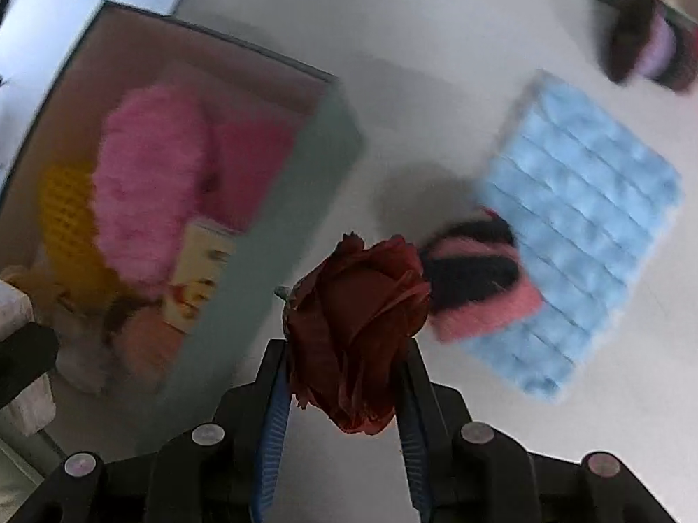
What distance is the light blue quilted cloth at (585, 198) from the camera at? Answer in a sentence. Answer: It's 24.7cm away.
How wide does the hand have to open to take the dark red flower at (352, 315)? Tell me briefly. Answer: Probably around 3.3cm.
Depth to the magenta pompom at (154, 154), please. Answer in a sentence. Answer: I'd say 24.9cm.
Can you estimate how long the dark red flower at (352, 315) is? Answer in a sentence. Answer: It's about 4.7cm long.
